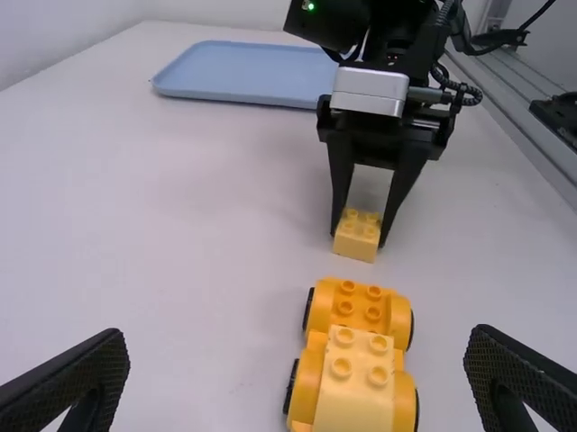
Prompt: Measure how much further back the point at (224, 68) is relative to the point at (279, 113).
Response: 11.1 cm

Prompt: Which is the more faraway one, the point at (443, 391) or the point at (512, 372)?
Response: the point at (443, 391)

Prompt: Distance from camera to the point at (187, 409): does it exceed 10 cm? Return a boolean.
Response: true

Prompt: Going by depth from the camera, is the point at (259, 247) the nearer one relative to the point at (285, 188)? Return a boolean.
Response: true

